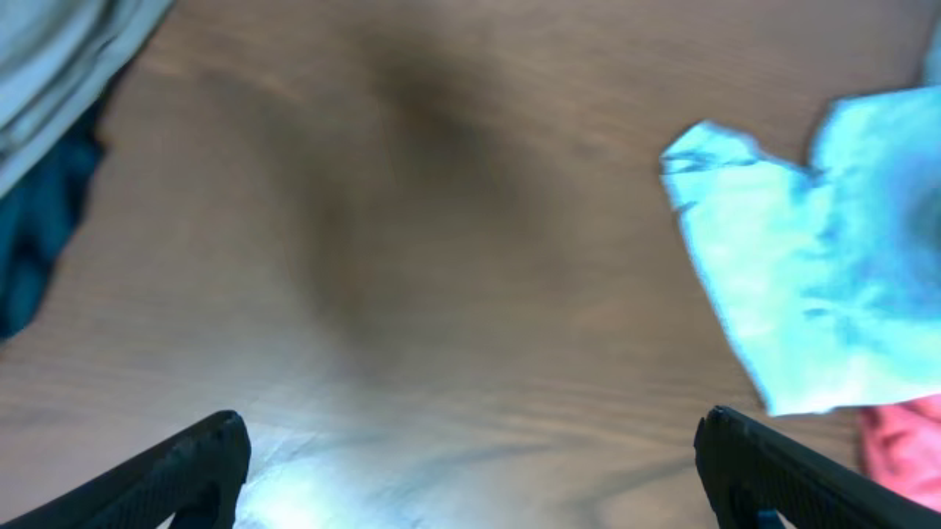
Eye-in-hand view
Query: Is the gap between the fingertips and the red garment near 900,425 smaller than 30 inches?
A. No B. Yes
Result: B.
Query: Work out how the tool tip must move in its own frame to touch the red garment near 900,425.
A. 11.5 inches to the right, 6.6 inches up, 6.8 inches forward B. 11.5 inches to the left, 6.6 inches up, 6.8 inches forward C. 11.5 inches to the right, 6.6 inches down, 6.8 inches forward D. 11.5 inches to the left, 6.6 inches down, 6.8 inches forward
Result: C.
